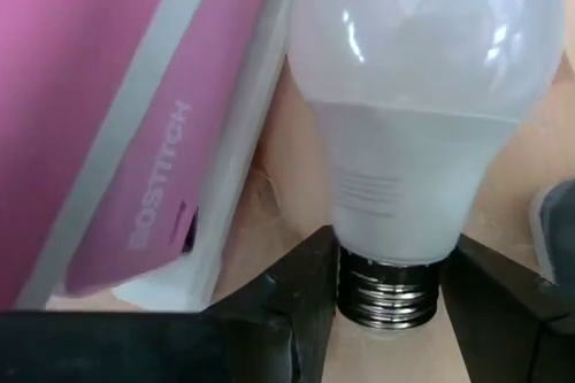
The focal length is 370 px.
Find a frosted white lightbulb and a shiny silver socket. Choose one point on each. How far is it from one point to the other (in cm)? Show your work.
Frosted white lightbulb: at (426, 47), depth ≈ 6.6 cm
Shiny silver socket: at (388, 292), depth ≈ 8.6 cm
Difference across the image ≈ 4.9 cm
Depth difference = 8.6 − 6.6 = 2.0 cm
Distance = √(difference across the image² + depth difference²) = √(4.9² + 2.0²) = 5.3 cm
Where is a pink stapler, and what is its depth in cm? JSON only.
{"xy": [122, 56], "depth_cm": 5.7}
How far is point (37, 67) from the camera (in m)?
0.047
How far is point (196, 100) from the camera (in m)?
0.078
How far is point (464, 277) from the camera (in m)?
0.084
